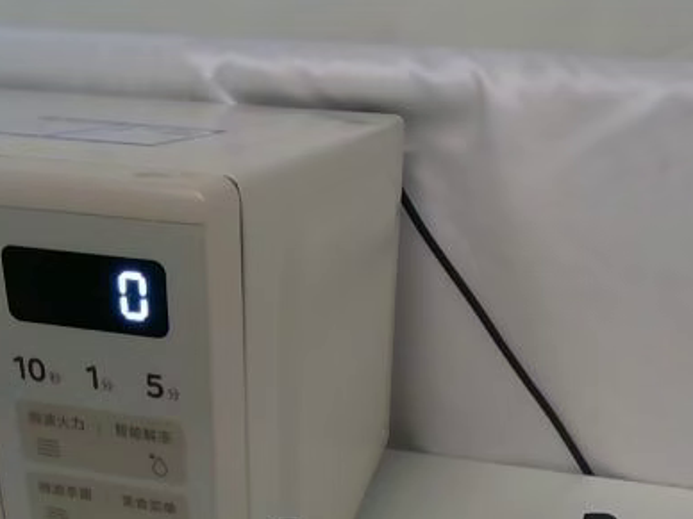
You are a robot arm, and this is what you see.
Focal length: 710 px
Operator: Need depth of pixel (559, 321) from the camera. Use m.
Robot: 0.486 m.
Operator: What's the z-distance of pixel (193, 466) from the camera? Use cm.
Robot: 22.4 cm.
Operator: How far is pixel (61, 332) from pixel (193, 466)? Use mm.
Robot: 58 mm.
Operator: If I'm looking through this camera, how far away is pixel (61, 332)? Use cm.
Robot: 22.3 cm.
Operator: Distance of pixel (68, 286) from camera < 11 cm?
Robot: No.
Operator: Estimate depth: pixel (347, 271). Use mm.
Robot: 352 mm.
